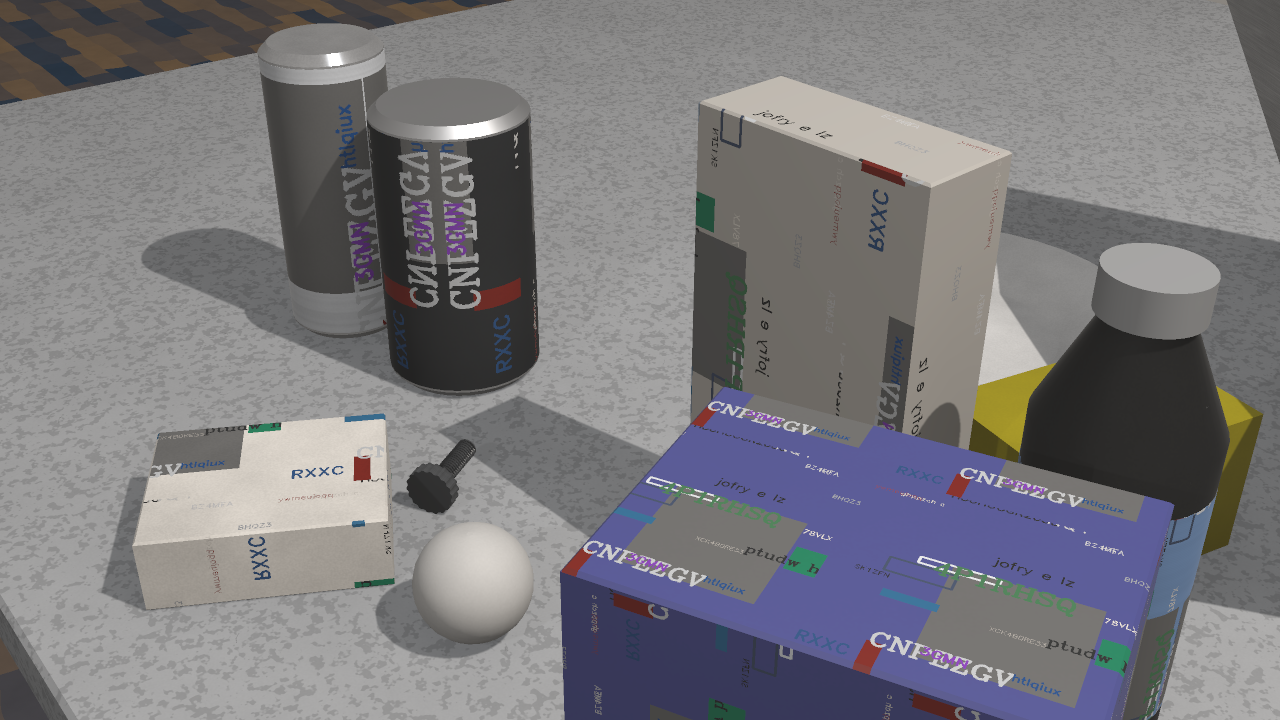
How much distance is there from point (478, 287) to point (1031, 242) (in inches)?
11.37

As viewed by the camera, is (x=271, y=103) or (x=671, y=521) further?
(x=271, y=103)

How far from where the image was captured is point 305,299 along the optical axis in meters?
0.63

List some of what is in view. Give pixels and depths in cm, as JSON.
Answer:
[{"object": "can", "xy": [326, 172], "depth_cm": 59.5}, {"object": "ball", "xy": [472, 582], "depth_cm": 43.8}]

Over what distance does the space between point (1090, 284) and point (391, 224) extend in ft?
1.08

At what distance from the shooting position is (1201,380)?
1.189 feet

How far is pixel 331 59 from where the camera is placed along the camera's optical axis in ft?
1.89

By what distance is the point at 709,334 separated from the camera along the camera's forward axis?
18.24 inches

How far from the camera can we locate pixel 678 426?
0.58 metres

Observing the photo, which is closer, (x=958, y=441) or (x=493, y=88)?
(x=958, y=441)

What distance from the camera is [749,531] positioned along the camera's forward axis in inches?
9.54

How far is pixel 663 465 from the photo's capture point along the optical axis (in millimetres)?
260

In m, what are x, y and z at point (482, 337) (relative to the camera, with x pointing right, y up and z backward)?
(-0.066, 0.009, -0.581)

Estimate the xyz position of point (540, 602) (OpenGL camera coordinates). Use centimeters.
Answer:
(-3.4, -8.4, -48.0)

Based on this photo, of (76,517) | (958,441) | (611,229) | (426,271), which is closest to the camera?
(958,441)

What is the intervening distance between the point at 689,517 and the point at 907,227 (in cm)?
16.5

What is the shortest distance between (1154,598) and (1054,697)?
193 mm

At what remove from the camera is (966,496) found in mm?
252
